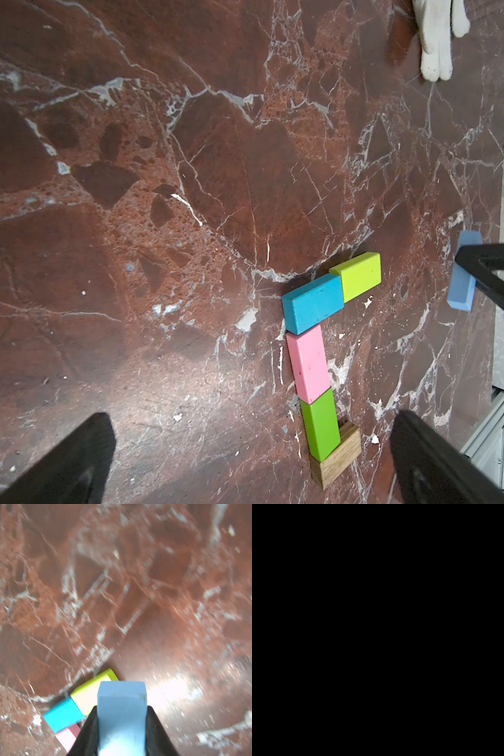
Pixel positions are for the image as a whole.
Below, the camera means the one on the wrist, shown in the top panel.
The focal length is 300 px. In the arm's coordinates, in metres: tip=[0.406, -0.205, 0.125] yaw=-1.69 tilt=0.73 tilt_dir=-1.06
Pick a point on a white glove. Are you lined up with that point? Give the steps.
White glove: pixel (437, 38)
Where the gripper would land if lowered vertically: (149, 336)
Error right in the image ~ 0.329 m
Error up in the image ~ 0.272 m
Image right, in the arm's axes = (cos(yaw), sin(yaw)) = (cos(-1.69), sin(-1.69)) = (-0.119, -0.993)
Image up, in the arm's axes = (-sin(yaw), cos(yaw)) = (0.993, -0.119)
Move = error right * image right + error up * image up = 0.329 * (-0.119, -0.993) + 0.272 * (0.993, -0.119) = (0.231, -0.359) m
Target = tip + move = (0.406, -0.205) + (0.231, -0.359) = (0.637, -0.564) m
Distance to move = sqrt(0.231**2 + (-0.359)**2) = 0.427 m
Lined up (within 0.02 m)? 0.427 >= 0.02, so no
